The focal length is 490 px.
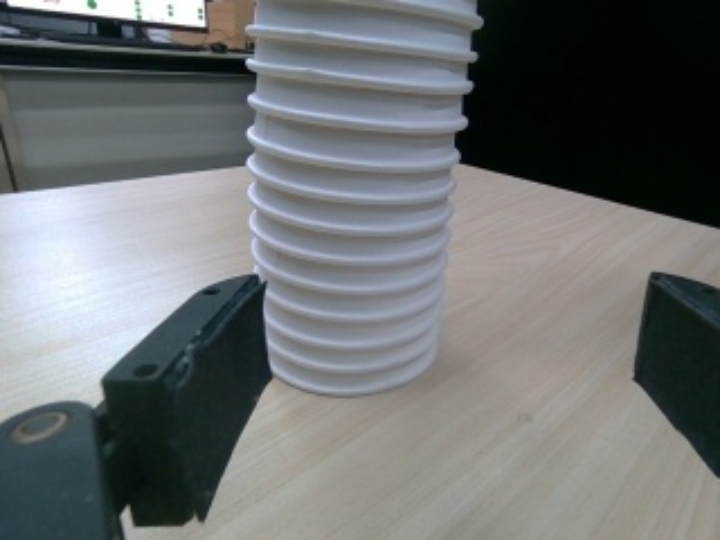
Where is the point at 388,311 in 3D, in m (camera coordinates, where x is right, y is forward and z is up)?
(0.012, 0.194, -0.017)

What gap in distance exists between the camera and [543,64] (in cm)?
70.6

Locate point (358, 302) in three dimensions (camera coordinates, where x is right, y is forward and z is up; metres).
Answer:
(0.000, 0.189, -0.013)

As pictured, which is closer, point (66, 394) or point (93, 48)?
point (66, 394)

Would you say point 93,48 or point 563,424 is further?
point 93,48

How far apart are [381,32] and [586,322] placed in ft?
0.658

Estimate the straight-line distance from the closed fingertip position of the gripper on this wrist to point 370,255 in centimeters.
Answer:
7.3

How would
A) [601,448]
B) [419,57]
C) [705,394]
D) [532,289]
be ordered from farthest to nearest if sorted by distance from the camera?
[532,289], [601,448], [419,57], [705,394]

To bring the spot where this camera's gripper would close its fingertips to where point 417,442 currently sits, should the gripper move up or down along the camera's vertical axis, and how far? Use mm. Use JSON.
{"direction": "down", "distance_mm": 58}

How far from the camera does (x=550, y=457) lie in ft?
0.573

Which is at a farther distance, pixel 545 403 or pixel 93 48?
pixel 93 48

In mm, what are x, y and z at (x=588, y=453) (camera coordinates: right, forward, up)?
(87, 177, -70)

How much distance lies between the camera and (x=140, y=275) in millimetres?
300

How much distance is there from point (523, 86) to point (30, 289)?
2.282 ft

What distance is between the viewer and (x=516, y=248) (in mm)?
374

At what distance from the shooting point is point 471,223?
0.426m

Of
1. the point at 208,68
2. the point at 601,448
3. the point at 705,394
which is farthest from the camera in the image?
the point at 208,68

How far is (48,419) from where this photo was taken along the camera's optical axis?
66 millimetres

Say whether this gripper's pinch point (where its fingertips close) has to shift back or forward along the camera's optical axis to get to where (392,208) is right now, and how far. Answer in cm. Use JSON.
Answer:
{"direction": "forward", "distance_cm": 6.5}

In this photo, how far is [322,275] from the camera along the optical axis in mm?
188

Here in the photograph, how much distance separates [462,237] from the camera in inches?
15.39

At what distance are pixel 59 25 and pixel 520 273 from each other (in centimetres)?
186.1

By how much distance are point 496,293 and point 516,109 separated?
1.813 feet

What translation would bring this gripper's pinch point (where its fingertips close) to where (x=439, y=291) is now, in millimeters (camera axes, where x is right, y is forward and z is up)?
(15, 105, -3)

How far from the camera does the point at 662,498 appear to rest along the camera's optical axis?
15.9cm

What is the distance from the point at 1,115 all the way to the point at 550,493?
1.589 m
